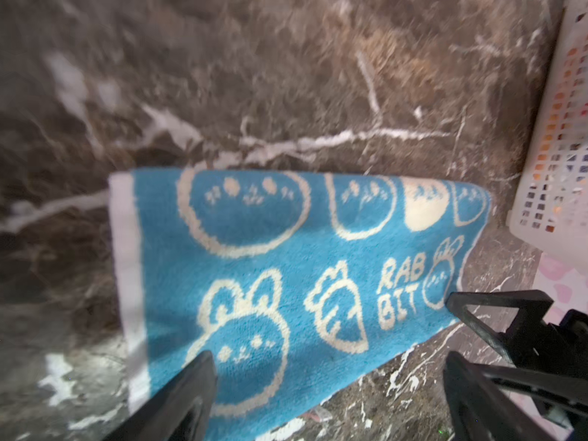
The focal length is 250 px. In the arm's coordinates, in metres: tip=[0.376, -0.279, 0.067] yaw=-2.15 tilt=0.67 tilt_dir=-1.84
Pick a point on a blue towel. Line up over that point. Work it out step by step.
Blue towel: at (295, 273)
Spot straight below the gripper: (274, 311)
Error right in the image: about 0.012 m
Error up in the image: about 0.017 m
Image right, in the arm's axes = (cos(yaw), sin(yaw)) = (cos(-2.15), sin(-2.15)) = (-0.547, -0.837)
Image up, in the arm's axes = (-sin(yaw), cos(yaw)) = (0.837, -0.547)
Move = error right * image right + error up * image up = 0.012 * (-0.547, -0.837) + 0.017 * (0.837, -0.547) = (0.008, -0.019) m
Goal = tip + move = (0.376, -0.279) + (0.008, -0.019) = (0.384, -0.298) m
Distance to move = sqrt(0.008^2 + (-0.019)^2) = 0.021 m
Lined up before the move (within 0.02 m)? 0.021 >= 0.02, so no
